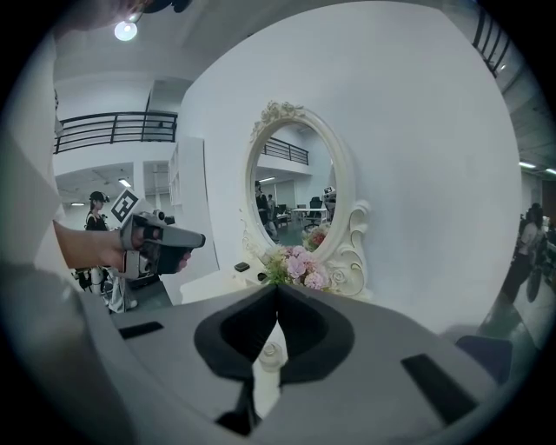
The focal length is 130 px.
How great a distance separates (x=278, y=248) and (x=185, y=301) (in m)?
0.59

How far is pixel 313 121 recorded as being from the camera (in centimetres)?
34.6

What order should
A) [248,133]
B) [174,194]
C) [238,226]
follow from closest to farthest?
1. [248,133]
2. [238,226]
3. [174,194]

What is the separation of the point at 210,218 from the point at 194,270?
1.833ft

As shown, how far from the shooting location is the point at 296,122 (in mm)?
393

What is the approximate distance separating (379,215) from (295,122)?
40.9 centimetres

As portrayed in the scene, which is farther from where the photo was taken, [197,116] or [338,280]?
[197,116]

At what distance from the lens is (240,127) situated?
612 mm

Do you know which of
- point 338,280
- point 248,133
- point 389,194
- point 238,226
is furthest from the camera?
point 238,226

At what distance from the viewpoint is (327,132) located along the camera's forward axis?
1.071 ft

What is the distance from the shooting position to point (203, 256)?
3.941 feet

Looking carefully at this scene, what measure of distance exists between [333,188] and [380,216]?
0.17m

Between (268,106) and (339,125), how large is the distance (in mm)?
294

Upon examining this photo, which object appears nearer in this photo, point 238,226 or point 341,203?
point 341,203

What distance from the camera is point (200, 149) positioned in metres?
1.06

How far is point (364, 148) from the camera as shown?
297mm

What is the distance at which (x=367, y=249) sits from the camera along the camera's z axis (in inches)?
13.60

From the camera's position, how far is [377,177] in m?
0.30

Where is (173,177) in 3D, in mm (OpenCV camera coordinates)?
(-1305, -553, 1334)

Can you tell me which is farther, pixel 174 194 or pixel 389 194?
pixel 174 194

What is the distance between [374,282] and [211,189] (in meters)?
1.24

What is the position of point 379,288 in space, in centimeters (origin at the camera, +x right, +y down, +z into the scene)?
(32.7, 21.7, 33.6)

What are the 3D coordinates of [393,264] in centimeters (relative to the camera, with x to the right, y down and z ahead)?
(34.1, 12.5, 30.2)
